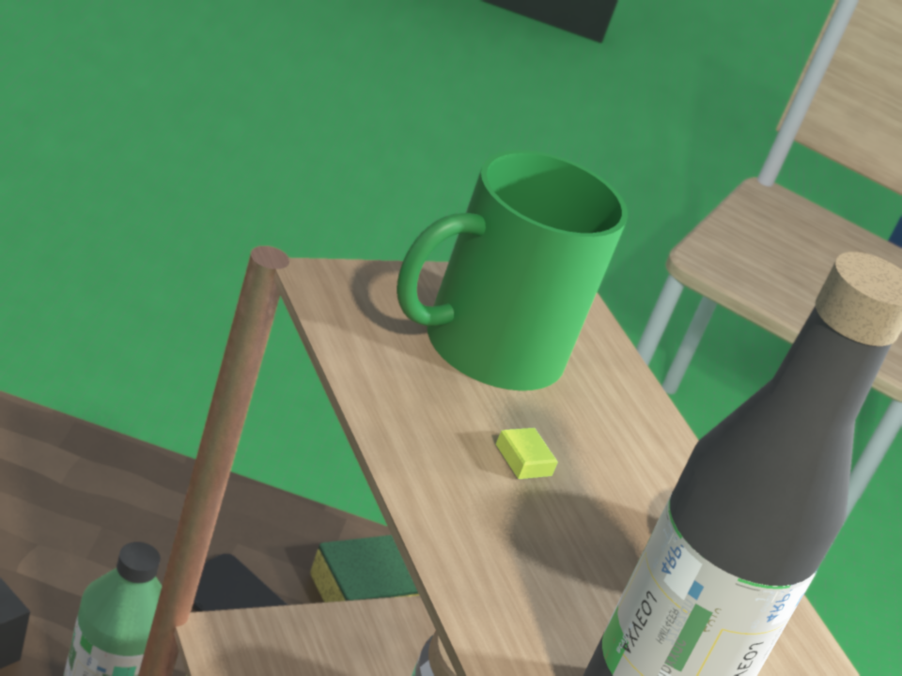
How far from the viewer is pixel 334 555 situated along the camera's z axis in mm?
1480

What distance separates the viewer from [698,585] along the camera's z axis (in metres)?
0.605

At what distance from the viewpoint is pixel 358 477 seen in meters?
2.626

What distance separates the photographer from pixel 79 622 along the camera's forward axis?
4.072 feet

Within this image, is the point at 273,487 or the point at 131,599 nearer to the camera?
the point at 131,599

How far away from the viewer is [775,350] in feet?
10.840

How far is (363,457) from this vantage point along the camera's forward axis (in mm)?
775

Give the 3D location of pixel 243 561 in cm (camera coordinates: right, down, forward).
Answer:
(-18.6, 20.1, 149.5)

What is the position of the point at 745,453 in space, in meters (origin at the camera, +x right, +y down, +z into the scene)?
(0.103, 0.040, 0.585)

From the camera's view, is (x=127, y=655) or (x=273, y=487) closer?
(x=127, y=655)

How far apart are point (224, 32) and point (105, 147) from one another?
635mm

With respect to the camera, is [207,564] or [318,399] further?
[318,399]

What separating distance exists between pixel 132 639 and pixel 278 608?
0.206 m

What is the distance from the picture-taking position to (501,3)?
4.259 metres

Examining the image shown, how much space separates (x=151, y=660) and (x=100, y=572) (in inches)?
15.94

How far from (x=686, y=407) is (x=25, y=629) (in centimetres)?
190.2

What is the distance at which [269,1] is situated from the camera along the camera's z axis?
12.821 feet
